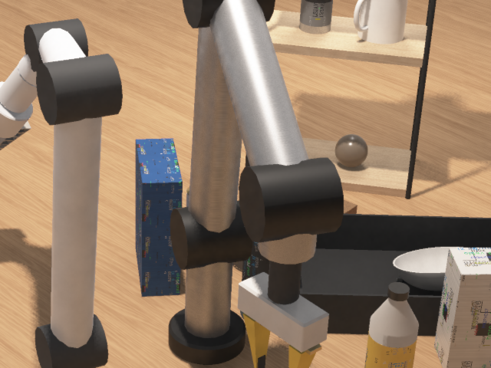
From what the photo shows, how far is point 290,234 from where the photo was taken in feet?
4.51

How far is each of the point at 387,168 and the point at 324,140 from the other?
6.57 inches

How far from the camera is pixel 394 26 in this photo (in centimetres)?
218.7

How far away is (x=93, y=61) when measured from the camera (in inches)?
52.36

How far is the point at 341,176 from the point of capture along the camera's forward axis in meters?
2.31

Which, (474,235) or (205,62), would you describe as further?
(474,235)

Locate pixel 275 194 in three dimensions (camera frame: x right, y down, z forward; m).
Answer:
(0.034, 0.012, 1.346)

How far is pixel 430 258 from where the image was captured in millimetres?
2035

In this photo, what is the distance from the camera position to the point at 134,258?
2.04 metres

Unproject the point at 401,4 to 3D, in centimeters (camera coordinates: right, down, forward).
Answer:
(29.2, -33.7, 217.2)

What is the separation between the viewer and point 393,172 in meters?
2.34

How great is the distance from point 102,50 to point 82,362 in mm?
1450

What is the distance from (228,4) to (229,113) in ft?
0.57

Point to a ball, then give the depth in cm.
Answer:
(351,150), 230.8 cm

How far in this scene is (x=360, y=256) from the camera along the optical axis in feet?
6.81

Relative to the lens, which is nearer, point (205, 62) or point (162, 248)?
point (205, 62)

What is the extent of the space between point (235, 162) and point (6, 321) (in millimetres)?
495

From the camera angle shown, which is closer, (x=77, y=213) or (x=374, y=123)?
(x=77, y=213)
